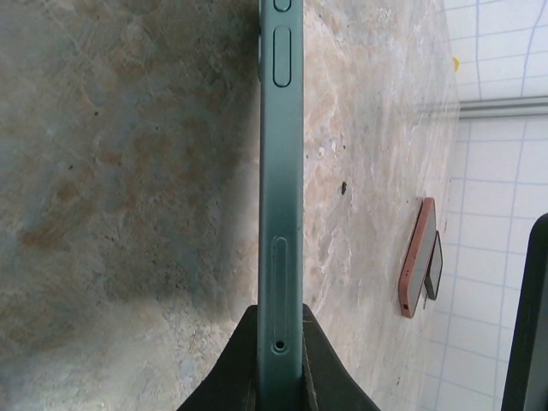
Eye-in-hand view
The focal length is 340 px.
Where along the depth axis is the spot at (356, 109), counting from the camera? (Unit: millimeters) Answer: I'd say 219mm.
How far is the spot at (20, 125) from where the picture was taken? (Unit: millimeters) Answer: Close to 68mm.
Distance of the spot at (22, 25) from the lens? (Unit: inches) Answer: Somewhere near 2.6in.
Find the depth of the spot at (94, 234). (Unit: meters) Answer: 0.083m, roughly.
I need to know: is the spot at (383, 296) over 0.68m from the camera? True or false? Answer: false
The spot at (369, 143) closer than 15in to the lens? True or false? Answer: true
